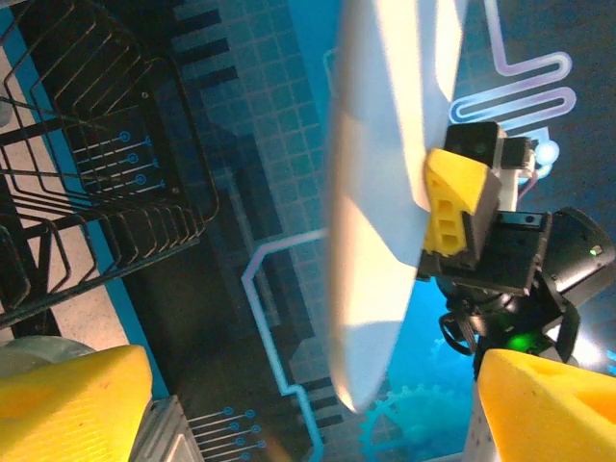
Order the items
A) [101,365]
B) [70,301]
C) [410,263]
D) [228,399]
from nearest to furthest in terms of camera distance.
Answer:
[101,365], [410,263], [70,301], [228,399]

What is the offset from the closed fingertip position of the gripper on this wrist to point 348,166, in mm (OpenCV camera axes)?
(15, -60, 55)

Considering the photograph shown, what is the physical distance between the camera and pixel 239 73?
59.5 centimetres

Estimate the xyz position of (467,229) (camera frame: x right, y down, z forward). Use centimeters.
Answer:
(9.2, -0.1, 21.5)

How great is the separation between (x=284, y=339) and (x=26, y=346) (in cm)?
45.2

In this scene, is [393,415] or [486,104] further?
[393,415]

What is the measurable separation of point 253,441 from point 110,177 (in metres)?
0.567

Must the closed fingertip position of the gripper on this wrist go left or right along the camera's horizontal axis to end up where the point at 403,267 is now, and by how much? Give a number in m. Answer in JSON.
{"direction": "right", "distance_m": 0.050}

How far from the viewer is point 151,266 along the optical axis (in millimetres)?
664

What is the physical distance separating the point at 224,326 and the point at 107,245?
0.825 ft

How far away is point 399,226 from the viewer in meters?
0.190

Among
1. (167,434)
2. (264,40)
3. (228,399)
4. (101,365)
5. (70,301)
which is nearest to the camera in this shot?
(101,365)

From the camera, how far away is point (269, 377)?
0.709 meters

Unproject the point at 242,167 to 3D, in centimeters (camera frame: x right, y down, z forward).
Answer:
(-11.0, -10.4, 62.6)

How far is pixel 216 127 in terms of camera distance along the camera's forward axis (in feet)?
2.012

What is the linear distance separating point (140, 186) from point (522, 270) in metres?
0.591

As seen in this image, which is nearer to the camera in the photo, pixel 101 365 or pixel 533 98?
pixel 101 365

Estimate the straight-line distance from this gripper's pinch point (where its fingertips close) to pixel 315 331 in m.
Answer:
0.614

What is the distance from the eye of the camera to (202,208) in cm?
64.1

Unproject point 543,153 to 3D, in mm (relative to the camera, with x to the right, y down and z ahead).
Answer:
(384, -126, 606)

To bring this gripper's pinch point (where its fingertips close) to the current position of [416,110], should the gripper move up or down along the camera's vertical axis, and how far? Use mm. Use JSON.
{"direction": "up", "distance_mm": 93}

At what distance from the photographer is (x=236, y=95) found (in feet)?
1.976

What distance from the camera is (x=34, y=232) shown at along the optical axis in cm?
37.9

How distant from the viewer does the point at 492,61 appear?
0.578 m

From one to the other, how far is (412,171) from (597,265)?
21.0 cm

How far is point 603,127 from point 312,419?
2.365 ft
